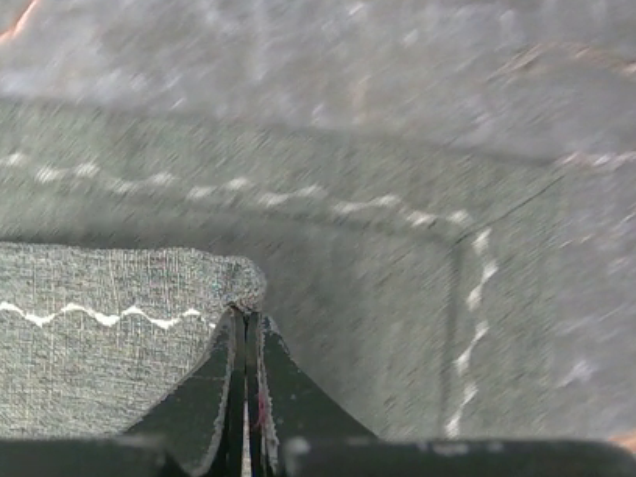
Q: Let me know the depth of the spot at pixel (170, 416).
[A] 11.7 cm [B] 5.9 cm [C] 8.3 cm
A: C
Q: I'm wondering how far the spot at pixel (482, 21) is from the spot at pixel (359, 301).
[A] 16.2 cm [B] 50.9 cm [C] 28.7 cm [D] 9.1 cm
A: D
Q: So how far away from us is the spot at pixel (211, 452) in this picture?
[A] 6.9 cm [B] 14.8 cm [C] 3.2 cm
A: A
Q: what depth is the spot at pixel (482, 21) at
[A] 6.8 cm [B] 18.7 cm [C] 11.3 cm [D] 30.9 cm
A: B
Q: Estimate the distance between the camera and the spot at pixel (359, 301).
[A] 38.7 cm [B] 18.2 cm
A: B
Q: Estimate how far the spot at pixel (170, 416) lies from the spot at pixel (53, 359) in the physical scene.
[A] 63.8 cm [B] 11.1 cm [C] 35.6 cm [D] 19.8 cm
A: B
